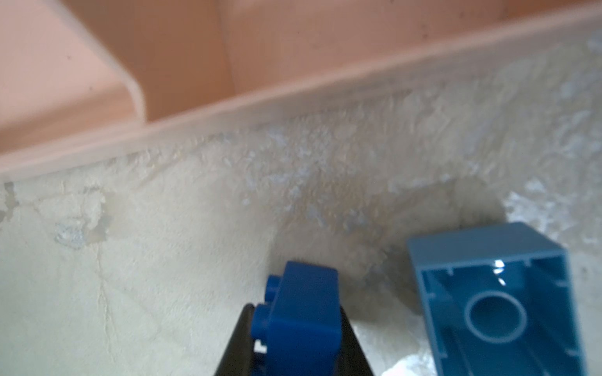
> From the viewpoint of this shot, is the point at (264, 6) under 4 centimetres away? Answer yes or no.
No.
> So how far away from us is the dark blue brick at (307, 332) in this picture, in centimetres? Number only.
7.2
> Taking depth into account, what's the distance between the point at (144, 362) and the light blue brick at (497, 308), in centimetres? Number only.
15.9
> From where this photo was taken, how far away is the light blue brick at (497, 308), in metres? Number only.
0.072
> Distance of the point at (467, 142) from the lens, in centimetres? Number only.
8.4
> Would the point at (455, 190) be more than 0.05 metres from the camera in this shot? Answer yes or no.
Yes.
